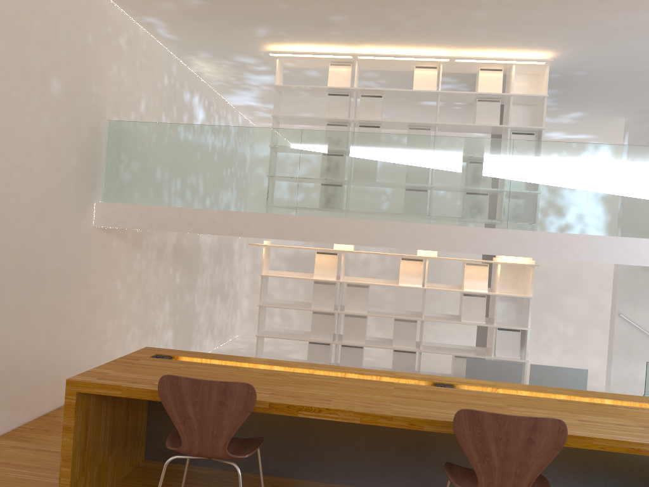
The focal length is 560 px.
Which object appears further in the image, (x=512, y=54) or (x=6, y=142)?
(x=512, y=54)

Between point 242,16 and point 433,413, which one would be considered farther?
point 242,16

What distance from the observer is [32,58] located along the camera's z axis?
4.10 m

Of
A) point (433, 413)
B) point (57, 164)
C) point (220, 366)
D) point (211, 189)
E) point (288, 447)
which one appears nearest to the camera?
point (433, 413)

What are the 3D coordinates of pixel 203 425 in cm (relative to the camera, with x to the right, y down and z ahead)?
(-46, 70, 215)

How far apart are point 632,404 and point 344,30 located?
4168 mm

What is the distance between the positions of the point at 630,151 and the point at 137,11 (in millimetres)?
4591

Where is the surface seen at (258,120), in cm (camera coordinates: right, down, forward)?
(-116, -217, 997)

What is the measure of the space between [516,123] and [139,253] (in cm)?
431

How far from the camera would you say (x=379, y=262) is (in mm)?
10101

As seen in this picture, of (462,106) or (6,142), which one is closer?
(6,142)

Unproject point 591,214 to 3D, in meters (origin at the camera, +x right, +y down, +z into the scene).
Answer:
(2.22, -0.24, 4.68)

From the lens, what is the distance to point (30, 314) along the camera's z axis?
4292mm

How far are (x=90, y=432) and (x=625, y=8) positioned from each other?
192 inches

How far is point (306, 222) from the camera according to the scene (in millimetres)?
4857

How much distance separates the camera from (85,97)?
483cm

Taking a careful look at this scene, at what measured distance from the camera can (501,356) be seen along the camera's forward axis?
584 centimetres

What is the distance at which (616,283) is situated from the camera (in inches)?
308

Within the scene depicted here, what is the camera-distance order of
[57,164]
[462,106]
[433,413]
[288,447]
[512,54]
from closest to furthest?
[433,413]
[288,447]
[57,164]
[512,54]
[462,106]

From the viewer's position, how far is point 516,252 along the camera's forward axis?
464 cm

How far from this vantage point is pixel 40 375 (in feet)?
14.7

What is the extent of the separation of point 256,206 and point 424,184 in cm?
150

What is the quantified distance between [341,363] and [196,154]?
8.82 feet
